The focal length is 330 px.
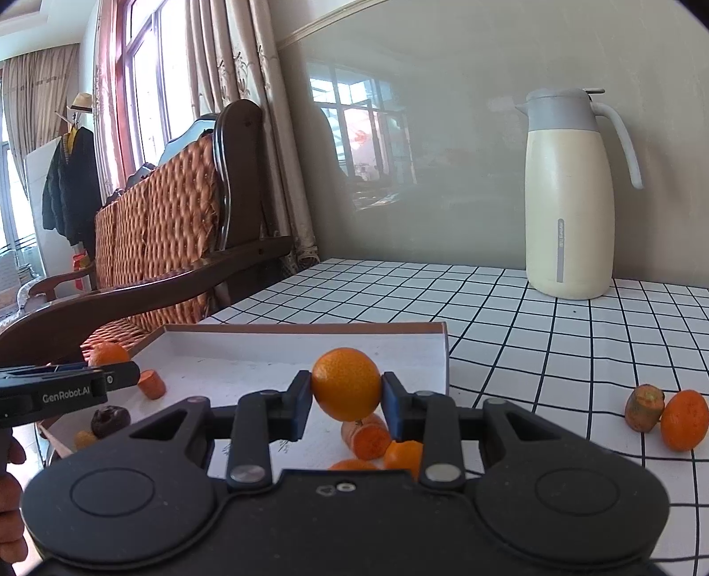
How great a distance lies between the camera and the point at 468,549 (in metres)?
0.036

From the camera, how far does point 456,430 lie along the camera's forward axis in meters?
0.072

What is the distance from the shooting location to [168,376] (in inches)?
12.93

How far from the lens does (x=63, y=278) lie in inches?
53.73

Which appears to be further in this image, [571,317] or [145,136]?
[145,136]

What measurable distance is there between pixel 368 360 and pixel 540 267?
1.129ft

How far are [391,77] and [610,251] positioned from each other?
18.84 inches

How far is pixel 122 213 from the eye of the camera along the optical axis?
1.113 metres

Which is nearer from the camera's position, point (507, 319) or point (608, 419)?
point (608, 419)

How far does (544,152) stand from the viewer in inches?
13.16

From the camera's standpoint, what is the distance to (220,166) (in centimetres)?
63.5

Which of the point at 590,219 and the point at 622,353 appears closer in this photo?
the point at 622,353

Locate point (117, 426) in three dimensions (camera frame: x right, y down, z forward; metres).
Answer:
(-0.215, 0.123, 0.225)

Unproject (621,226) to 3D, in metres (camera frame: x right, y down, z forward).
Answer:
(0.420, -0.102, 0.389)

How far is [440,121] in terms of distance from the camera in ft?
1.704

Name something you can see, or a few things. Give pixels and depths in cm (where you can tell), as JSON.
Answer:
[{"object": "checked table", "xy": [554, 336], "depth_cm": 30.0}, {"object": "loose orange", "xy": [683, 419]}, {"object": "smaller orange", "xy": [346, 383], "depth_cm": 12.9}]

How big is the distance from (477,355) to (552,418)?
107 millimetres

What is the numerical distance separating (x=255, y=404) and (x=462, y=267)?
1.652 feet
